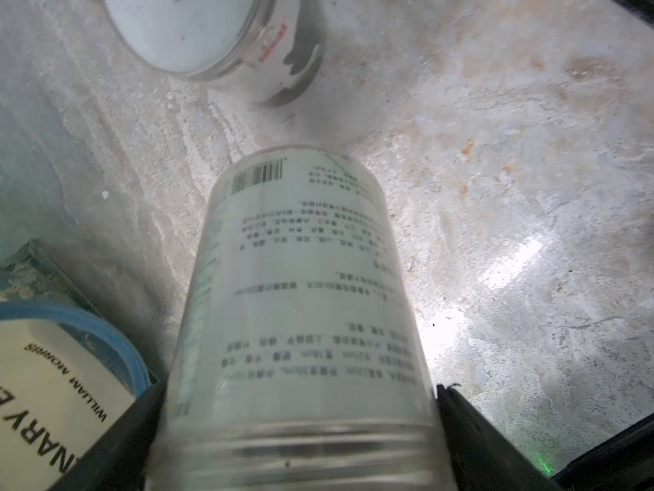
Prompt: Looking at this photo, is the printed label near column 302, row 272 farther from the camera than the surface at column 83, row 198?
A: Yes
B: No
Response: B: No

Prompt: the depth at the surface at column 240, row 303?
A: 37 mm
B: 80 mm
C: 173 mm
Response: B: 80 mm

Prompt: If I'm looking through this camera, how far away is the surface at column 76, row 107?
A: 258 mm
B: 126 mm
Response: A: 258 mm

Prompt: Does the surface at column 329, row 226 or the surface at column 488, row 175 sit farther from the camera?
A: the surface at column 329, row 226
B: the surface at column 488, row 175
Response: B: the surface at column 488, row 175

